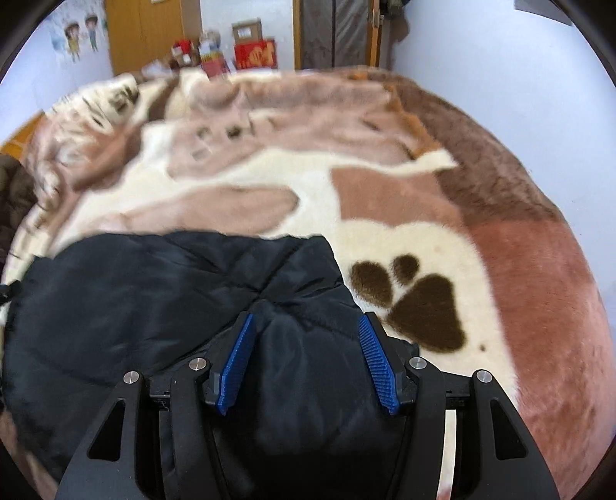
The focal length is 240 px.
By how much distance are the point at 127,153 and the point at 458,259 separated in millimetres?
653

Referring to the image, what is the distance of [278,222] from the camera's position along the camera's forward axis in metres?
0.256

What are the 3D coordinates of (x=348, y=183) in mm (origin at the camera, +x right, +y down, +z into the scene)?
(53, -95, 286)

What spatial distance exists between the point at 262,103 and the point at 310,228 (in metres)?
0.430

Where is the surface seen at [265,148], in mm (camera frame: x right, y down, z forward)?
(-66, -179, 354)

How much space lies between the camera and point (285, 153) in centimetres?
34.2

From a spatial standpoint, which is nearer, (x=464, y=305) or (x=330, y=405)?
(x=330, y=405)

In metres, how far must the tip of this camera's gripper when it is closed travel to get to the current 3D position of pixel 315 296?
0.020

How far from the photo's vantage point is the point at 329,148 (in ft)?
1.143

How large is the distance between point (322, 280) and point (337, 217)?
0.398 feet

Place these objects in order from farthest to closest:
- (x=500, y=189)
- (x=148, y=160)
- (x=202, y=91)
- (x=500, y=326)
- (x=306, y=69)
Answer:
1. (x=306, y=69)
2. (x=202, y=91)
3. (x=148, y=160)
4. (x=500, y=189)
5. (x=500, y=326)

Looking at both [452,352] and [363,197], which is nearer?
[452,352]

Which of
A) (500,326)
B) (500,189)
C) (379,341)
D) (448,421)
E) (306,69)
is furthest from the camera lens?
(306,69)

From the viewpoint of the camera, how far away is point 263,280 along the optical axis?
15.1cm

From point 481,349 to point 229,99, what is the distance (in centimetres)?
69.3

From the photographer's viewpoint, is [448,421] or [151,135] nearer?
[448,421]

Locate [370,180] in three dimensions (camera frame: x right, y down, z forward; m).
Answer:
(0.082, -0.100, 0.285)

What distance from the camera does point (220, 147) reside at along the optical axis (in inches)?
14.69

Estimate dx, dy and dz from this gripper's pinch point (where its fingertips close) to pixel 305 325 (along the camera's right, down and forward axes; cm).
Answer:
(-0.2, 0.2, 0.2)

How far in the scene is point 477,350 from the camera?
0.491 feet

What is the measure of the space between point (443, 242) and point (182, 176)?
396 mm

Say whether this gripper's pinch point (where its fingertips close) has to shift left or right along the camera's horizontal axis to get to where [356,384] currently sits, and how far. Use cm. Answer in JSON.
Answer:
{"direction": "right", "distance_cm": 2.4}

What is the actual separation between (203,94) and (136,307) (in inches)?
24.74

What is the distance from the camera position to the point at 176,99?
0.474 metres

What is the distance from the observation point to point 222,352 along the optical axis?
3.31 inches

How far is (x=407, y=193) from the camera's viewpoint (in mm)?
262

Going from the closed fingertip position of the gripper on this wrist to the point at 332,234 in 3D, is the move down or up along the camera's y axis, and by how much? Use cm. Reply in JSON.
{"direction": "up", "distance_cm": 6.1}
